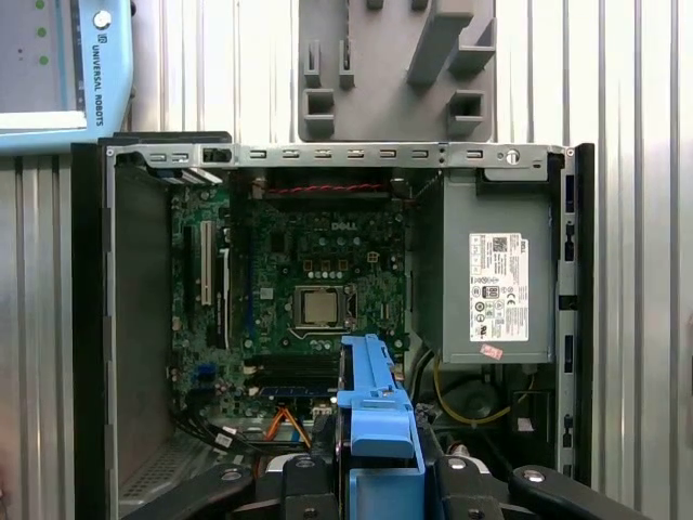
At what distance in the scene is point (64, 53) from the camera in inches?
16.68

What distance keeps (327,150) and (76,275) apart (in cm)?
19.2

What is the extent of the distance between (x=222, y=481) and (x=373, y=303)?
351 millimetres

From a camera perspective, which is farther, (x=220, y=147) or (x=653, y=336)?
(x=653, y=336)

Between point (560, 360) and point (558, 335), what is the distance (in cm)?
1.7

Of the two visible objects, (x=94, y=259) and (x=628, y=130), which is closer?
(x=94, y=259)

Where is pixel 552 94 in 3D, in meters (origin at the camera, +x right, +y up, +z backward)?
(0.225, 0.186, -0.461)

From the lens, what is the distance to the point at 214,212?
446 mm

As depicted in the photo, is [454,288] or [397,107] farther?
[397,107]

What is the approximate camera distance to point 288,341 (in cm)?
44.6

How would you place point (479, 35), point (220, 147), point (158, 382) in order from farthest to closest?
point (479, 35) > point (158, 382) > point (220, 147)

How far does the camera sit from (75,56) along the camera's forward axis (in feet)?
1.39

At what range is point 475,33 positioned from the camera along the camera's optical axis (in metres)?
0.45

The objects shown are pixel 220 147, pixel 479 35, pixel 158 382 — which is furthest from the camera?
pixel 479 35

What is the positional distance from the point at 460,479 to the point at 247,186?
1.202 feet

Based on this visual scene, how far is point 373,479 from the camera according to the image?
0.391ft

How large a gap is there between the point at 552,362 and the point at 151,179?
368 millimetres

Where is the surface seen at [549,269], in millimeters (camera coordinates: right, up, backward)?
(146, -2, -306)

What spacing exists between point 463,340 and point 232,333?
0.20 meters

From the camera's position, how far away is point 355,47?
452 mm

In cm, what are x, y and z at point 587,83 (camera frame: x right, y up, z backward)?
(26.3, 19.8, -46.1)

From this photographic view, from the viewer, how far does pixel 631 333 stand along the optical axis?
462 mm

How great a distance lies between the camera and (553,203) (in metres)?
0.30
